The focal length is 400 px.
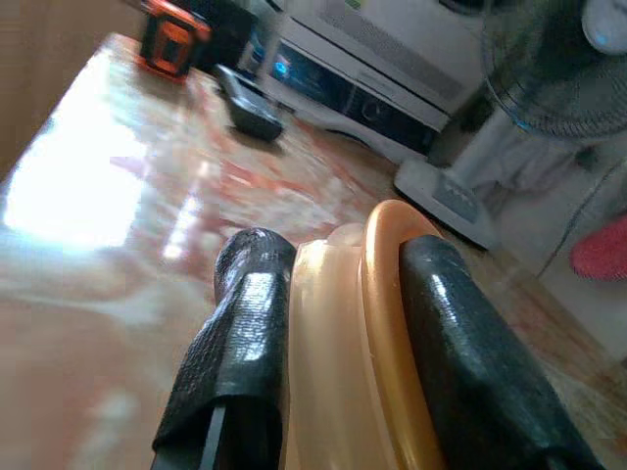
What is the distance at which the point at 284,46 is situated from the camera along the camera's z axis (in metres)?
0.823

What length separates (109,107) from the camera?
0.416 metres

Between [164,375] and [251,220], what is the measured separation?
0.629ft

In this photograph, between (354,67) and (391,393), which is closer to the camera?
(391,393)

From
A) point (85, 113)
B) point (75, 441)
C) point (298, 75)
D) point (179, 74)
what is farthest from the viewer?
point (298, 75)

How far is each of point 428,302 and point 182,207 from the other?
0.985 ft

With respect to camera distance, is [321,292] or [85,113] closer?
[321,292]

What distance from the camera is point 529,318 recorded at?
0.657 meters

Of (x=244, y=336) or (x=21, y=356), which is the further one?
(x=21, y=356)

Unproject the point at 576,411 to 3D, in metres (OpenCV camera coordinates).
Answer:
(0.309, 0.212, 0.470)

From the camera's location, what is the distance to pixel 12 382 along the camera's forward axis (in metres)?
0.171

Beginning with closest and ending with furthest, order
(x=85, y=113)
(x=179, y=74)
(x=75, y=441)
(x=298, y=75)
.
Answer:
1. (x=75, y=441)
2. (x=85, y=113)
3. (x=179, y=74)
4. (x=298, y=75)

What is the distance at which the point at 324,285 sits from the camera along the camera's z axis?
82mm

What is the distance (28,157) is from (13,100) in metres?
0.817

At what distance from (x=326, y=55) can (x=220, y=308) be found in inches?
34.24

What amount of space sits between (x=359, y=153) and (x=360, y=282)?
0.738 metres

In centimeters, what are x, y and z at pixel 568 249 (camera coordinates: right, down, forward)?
(55.8, 3.2, 87.5)

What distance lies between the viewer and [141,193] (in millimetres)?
322

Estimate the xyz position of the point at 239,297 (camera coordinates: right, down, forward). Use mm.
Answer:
(-14, 11, 72)

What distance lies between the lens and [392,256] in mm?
88

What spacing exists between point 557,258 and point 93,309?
3.112ft

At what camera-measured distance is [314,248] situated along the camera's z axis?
9.5 cm

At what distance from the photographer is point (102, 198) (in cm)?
29.3
